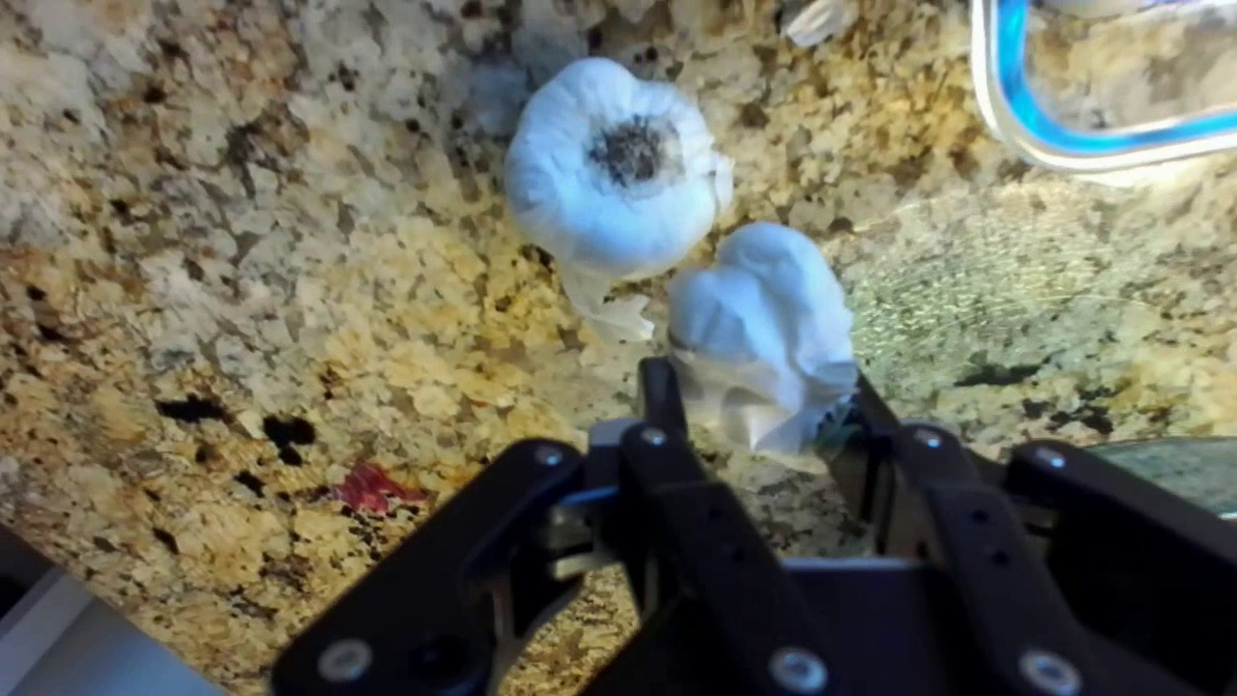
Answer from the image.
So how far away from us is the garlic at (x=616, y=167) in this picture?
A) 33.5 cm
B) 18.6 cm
B)
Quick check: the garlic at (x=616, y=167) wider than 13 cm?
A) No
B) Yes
A)
